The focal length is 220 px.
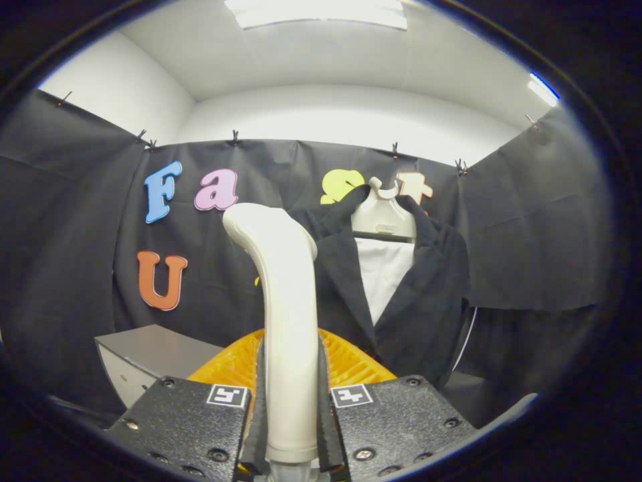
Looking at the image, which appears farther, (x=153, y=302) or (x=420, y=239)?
(x=153, y=302)

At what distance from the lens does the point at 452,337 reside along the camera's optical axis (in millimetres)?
310

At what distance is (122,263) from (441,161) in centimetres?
172.6

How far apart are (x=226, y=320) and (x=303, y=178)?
28.86 inches

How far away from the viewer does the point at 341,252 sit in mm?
342

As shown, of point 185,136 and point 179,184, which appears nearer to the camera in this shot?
point 179,184

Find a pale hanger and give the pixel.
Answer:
(384, 215)

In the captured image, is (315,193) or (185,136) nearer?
(315,193)

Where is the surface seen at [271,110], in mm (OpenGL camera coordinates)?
(-276, 932, -1068)

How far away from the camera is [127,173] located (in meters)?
0.712

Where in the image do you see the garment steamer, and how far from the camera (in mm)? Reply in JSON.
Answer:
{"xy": [283, 321], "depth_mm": 102}

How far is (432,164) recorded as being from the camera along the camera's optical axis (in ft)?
3.022

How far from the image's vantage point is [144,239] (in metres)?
0.765

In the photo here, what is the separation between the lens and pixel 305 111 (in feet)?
3.464

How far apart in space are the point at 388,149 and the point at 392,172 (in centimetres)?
17.2

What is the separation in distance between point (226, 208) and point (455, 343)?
2.979 feet

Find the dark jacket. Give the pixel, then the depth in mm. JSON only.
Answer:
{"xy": [429, 294], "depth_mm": 329}

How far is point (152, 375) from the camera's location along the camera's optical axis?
0.267 m

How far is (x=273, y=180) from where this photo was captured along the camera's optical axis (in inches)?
33.75

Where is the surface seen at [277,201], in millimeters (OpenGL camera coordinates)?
(-170, 184, -840)
